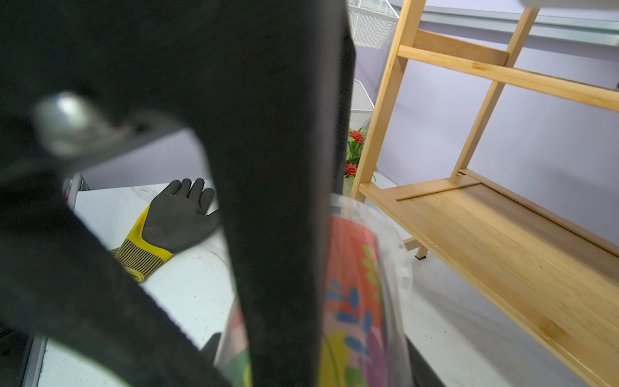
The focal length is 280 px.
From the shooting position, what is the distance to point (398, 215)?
0.293 m

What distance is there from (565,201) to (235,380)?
0.648 metres

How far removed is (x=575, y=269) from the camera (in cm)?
27.8

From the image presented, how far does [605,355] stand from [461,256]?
9.9 cm

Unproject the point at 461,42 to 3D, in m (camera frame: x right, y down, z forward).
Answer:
(0.171, -0.159, 0.315)

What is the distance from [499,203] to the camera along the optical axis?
371mm

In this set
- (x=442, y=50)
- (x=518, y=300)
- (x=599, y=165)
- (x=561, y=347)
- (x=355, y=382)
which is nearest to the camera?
(x=355, y=382)

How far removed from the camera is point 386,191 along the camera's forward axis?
12.98 inches

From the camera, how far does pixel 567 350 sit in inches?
7.21

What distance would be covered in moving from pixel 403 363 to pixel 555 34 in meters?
0.627

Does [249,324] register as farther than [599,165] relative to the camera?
No

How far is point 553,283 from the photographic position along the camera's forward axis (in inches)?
9.93

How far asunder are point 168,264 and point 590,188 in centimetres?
68.5

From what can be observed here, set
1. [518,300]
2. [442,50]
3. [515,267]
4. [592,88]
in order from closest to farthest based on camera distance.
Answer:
[592,88] < [518,300] < [515,267] < [442,50]

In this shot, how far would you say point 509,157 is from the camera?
57.4 centimetres

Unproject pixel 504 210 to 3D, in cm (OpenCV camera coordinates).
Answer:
(24.3, 1.9, 35.7)

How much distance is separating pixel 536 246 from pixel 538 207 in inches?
4.07

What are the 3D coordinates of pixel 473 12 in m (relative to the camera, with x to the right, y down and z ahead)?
(0.342, -0.353, 0.586)

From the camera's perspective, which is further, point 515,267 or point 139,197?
point 139,197

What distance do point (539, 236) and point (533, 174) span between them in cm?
29.1

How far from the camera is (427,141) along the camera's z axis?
28.69 inches

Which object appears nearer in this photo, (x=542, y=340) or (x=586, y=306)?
(x=542, y=340)

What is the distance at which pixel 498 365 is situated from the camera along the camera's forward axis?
1.240 feet
